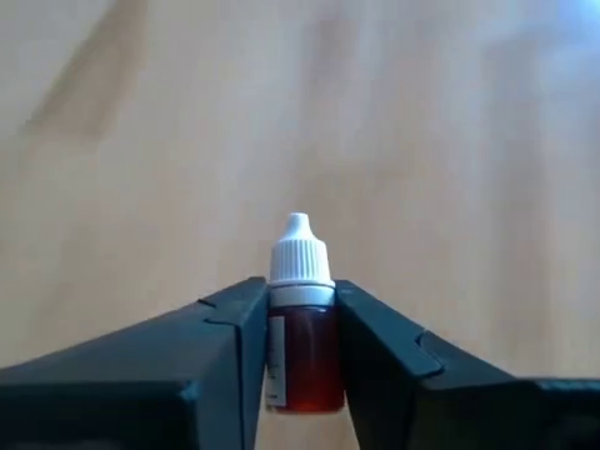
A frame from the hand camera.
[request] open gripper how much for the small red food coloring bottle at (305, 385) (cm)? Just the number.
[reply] 1.5
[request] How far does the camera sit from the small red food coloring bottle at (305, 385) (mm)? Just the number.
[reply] 86
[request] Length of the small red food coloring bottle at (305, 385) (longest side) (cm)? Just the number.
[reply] 5.1
